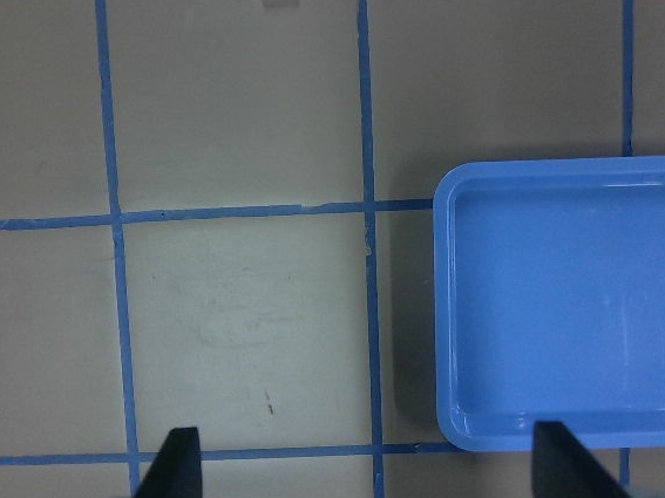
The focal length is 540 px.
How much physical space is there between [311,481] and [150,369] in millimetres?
191

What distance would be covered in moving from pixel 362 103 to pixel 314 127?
1.94 inches

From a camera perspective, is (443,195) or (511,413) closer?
(443,195)

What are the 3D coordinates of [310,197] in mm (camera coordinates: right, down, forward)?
(-21, -49, 510)

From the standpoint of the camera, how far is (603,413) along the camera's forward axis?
52.9cm

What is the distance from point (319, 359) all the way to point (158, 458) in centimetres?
40.2

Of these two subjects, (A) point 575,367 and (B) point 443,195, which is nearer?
(B) point 443,195

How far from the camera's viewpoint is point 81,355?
0.52 metres

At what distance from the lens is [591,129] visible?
1.661 feet

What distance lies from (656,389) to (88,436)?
551 mm

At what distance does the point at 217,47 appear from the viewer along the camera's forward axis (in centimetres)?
49.7

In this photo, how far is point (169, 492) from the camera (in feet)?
0.38

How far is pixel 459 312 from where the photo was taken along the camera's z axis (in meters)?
0.52

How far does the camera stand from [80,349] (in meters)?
0.52

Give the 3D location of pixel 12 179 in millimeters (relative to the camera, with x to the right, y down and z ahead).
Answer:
(-303, -66, 507)

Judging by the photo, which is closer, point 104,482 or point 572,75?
point 572,75

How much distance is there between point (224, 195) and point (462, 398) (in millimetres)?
300

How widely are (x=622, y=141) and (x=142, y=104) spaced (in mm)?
446

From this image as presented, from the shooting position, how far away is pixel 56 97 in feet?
1.64

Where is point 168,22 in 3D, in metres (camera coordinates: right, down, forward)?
(-0.151, -0.208, 0.494)

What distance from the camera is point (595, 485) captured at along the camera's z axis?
0.12 meters
